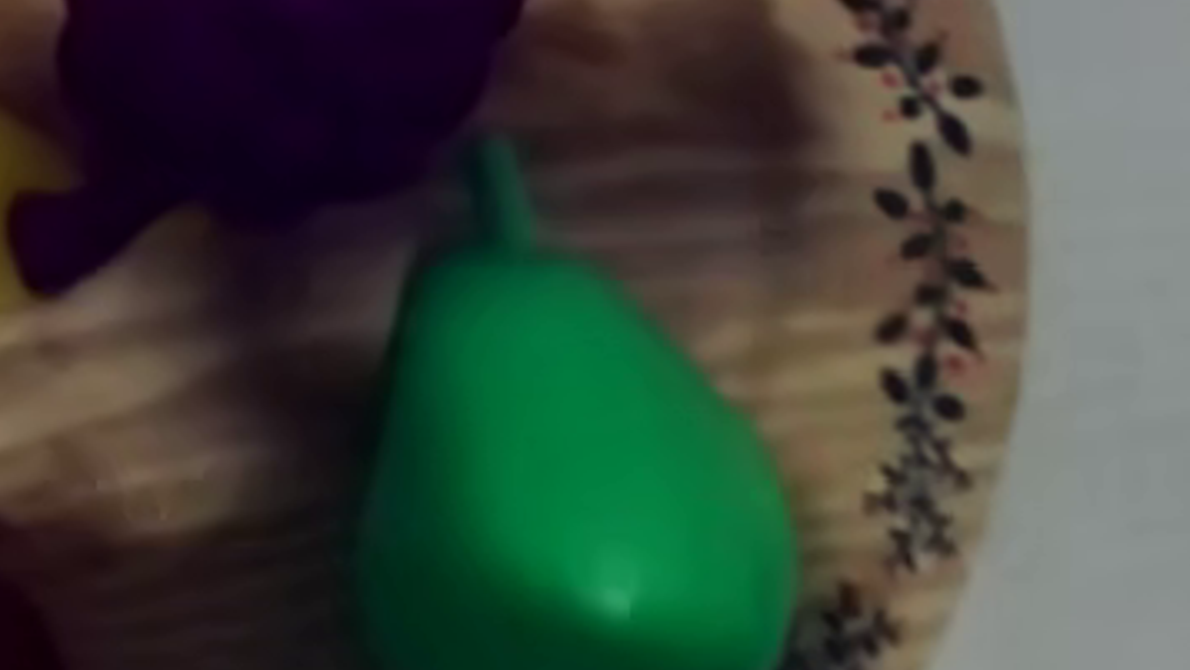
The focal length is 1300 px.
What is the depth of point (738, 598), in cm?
16.7
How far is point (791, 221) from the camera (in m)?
0.220
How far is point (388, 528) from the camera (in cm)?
17.3
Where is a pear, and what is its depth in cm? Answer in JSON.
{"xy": [581, 565], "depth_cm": 16.1}
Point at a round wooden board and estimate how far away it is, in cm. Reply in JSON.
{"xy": [751, 98], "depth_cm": 21.8}
